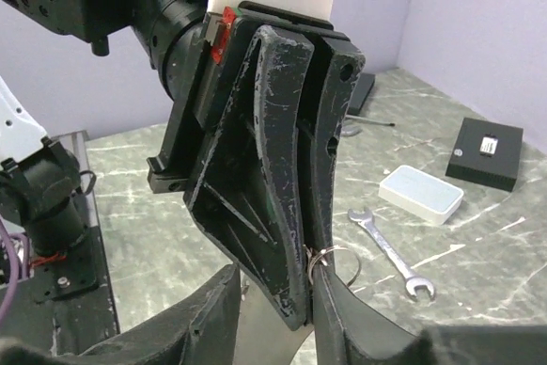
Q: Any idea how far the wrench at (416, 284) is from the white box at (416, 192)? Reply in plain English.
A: Straight-line distance, the wrench at (416, 284) to the white box at (416, 192): 15.7 cm.
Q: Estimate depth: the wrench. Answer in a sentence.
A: Relative to the camera, the wrench sits at a depth of 48.6 cm.
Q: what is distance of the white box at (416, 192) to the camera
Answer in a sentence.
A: The camera sees the white box at (416, 192) at a depth of 58.6 cm.
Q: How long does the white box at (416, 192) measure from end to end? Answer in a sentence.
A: The actual length of the white box at (416, 192) is close to 10.6 cm.
